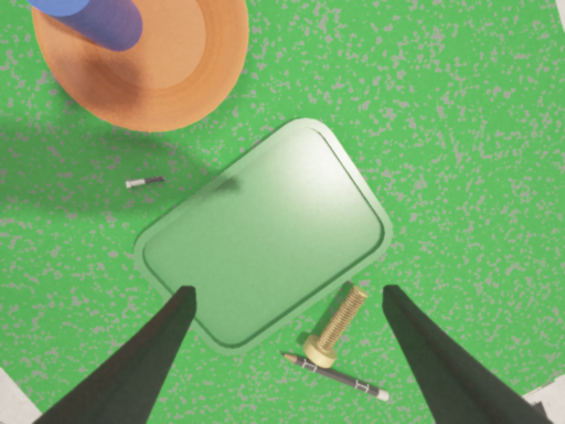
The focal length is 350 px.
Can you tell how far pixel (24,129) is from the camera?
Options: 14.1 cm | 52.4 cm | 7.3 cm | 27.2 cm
27.2 cm
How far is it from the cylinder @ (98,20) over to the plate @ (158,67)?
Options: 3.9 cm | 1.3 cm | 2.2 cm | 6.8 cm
6.8 cm
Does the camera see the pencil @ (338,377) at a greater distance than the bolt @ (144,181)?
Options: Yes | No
Yes
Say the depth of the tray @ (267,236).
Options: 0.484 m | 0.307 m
0.307 m
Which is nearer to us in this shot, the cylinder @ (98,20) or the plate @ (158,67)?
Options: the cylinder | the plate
the cylinder
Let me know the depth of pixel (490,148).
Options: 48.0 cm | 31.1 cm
31.1 cm
